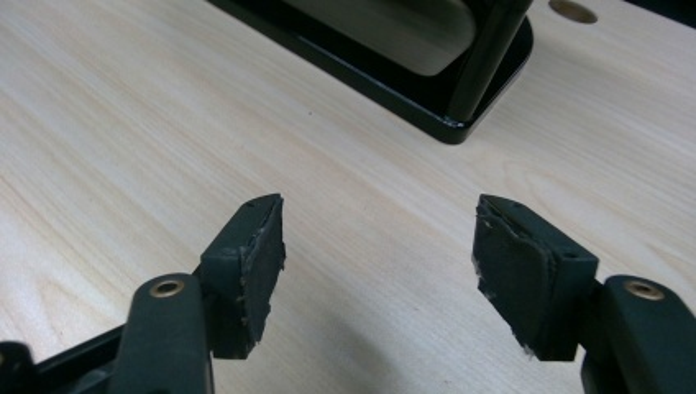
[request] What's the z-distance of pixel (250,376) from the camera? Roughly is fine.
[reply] That's 12 cm.
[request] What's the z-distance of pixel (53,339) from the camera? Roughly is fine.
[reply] That's 12 cm.
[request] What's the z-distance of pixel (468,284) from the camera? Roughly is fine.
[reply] That's 16 cm.
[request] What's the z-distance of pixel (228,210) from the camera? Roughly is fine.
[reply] That's 16 cm.
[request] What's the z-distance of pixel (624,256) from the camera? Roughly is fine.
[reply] That's 18 cm.
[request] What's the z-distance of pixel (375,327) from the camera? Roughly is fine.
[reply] That's 14 cm.
